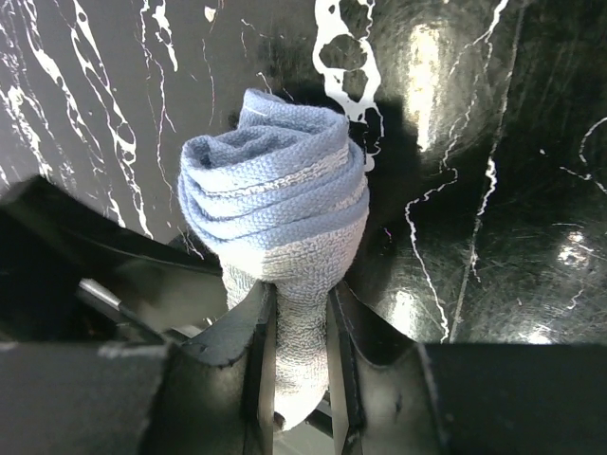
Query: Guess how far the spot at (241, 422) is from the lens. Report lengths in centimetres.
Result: I'd estimate 6.2 centimetres.
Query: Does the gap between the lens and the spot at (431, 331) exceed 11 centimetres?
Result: Yes.
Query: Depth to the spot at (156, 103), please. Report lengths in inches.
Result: 7.5 inches from the camera.
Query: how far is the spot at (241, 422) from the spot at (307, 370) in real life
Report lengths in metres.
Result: Looks like 0.083 metres.
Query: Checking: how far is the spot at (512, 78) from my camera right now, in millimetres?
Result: Depth: 99 millimetres.
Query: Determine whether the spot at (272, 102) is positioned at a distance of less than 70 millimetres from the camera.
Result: No.
